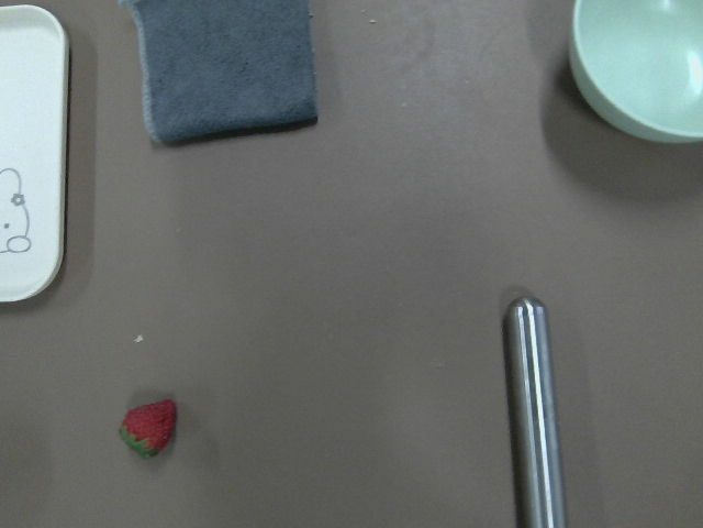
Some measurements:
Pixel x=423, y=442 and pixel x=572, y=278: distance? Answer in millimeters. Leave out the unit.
144
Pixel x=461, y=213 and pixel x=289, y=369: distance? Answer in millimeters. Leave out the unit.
156
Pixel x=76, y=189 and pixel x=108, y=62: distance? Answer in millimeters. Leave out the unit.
99
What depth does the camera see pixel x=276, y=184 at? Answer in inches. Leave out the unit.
14.0
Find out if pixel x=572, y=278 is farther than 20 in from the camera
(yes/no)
no
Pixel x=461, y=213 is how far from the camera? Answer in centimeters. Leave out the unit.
34.3
